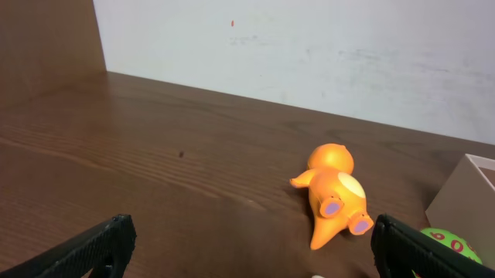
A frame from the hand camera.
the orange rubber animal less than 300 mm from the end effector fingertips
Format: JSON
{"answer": true}
